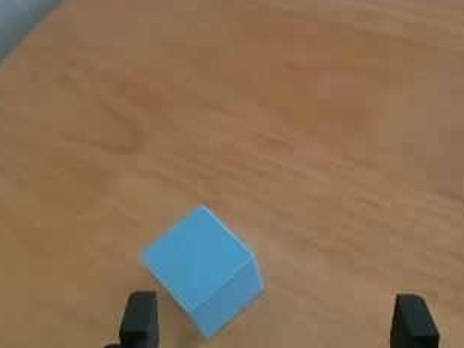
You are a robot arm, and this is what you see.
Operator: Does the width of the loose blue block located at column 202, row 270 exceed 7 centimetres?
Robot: no
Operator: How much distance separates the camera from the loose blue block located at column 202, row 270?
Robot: 0.206 metres
